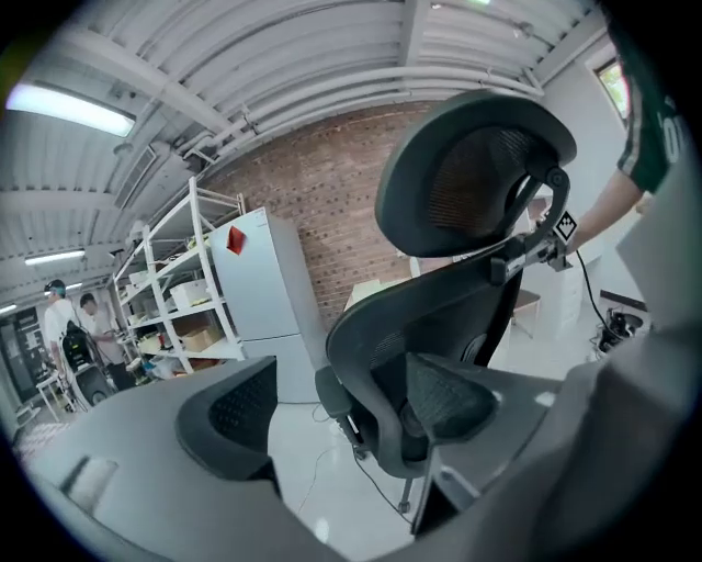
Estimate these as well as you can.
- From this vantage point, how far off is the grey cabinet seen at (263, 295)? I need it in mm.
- 1029 mm
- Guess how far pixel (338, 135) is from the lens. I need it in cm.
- 134.3 cm
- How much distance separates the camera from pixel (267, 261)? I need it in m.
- 0.988 m
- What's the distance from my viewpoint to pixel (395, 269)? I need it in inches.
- 59.7 in
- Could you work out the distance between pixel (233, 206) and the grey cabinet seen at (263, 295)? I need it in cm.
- 108.7 cm
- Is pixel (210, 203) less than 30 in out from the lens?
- No
